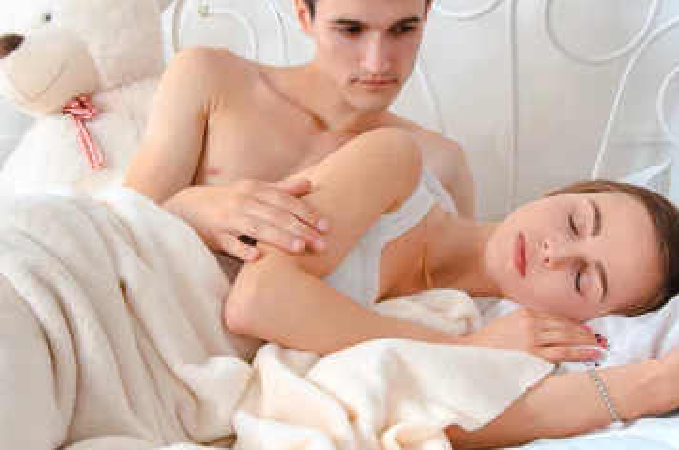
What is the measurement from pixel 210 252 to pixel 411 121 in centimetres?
80

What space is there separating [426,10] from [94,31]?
711 mm

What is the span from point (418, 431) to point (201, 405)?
0.23 m

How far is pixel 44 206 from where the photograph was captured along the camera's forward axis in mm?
1126

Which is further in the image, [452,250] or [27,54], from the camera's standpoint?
[27,54]

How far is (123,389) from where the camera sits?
41.2 inches

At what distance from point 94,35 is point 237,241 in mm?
881

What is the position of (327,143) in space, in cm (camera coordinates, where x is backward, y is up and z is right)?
(-167, 13, -2)

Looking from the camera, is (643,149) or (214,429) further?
(643,149)

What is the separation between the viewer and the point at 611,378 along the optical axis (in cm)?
119

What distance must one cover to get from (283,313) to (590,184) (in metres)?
0.53

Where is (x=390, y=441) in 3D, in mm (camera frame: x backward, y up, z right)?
(-1036, -213, 50)

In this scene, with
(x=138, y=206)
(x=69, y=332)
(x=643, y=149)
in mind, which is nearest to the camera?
(x=69, y=332)

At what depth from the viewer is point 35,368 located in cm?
95

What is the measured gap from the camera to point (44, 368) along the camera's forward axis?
972 millimetres

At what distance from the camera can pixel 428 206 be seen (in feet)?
4.76

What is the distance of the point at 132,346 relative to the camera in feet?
3.53

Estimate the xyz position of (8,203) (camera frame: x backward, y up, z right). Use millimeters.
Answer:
(-1132, 24, -354)

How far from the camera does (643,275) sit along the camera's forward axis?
1.32 metres

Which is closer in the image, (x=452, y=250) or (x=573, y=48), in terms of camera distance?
(x=452, y=250)

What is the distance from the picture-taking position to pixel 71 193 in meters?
1.19

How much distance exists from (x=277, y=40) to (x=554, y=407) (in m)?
1.23

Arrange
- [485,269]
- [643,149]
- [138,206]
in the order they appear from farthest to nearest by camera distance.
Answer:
1. [643,149]
2. [485,269]
3. [138,206]
